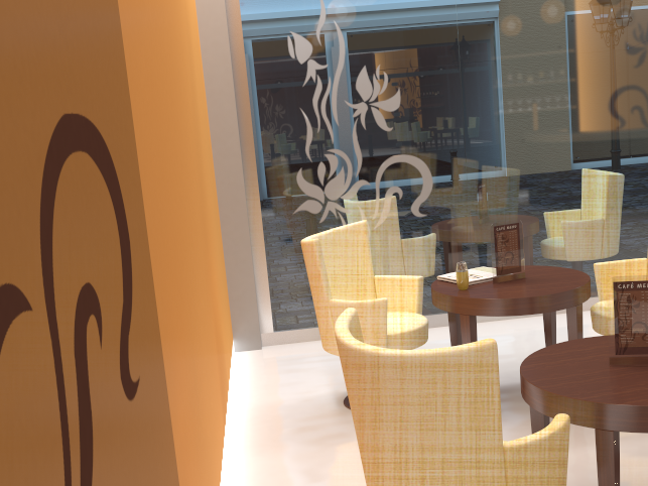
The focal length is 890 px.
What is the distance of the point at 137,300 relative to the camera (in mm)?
2109

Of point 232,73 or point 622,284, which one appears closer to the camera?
point 622,284

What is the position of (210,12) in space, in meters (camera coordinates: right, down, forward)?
(-0.78, -1.58, 6.23)

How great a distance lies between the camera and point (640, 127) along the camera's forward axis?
21.9 ft

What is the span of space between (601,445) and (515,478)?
0.44 m

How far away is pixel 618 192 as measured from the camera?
6.73m

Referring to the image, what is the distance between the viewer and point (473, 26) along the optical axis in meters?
6.47

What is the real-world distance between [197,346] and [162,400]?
118 centimetres

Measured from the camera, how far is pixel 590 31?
6542 mm

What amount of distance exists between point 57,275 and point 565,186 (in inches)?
229

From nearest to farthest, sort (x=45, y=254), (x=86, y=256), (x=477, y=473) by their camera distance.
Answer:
(x=45, y=254)
(x=86, y=256)
(x=477, y=473)

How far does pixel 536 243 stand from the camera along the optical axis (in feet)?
22.1

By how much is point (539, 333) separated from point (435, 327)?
0.81m

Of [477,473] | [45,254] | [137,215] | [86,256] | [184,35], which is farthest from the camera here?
[184,35]

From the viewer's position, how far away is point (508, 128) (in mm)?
6597

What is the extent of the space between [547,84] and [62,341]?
5.77 m

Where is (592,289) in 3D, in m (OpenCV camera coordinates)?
(2.07, 0.36, 6.83)

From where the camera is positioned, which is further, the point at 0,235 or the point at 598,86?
the point at 598,86

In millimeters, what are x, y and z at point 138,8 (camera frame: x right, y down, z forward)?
(-565, -715, 2772)

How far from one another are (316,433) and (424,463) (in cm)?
217

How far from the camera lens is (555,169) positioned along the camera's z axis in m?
6.67

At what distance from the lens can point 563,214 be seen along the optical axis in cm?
672

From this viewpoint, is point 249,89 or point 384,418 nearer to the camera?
point 384,418
